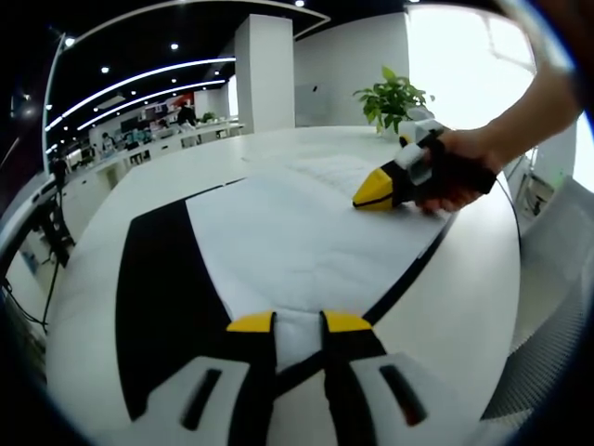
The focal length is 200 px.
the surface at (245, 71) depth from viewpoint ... 215.7 cm
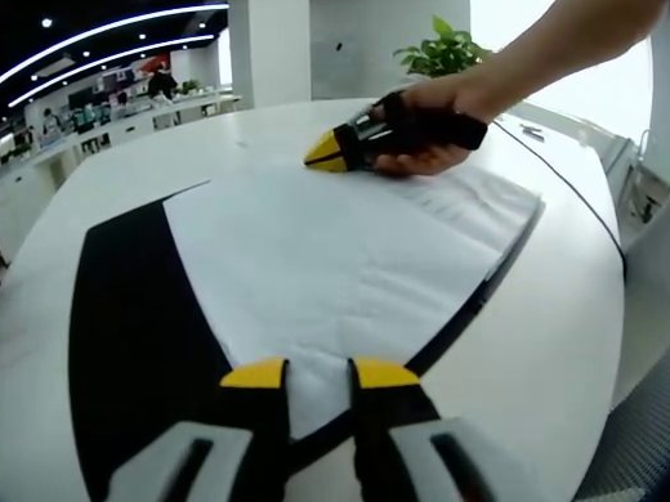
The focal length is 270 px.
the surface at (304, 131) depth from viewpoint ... 52.3 cm
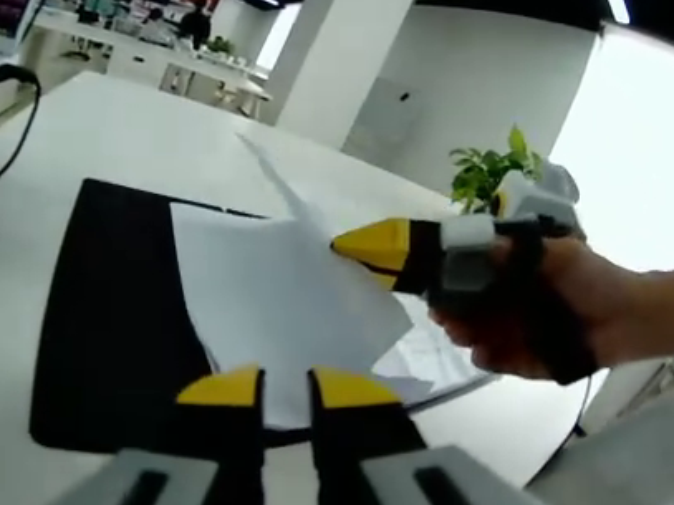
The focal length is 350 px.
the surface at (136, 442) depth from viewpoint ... 14.9 cm
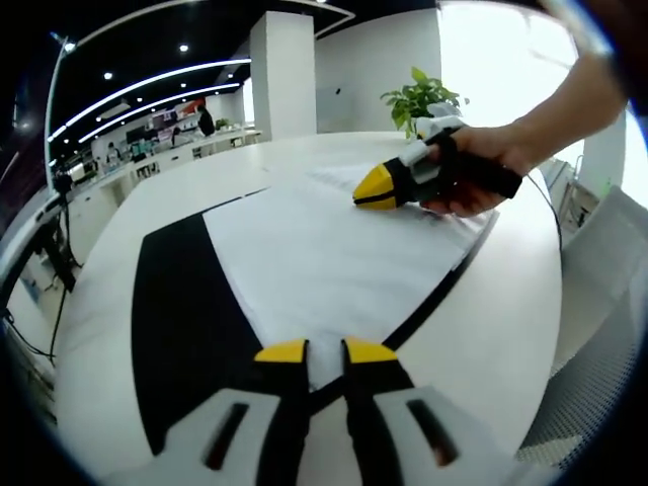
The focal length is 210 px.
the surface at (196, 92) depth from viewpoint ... 441.1 cm
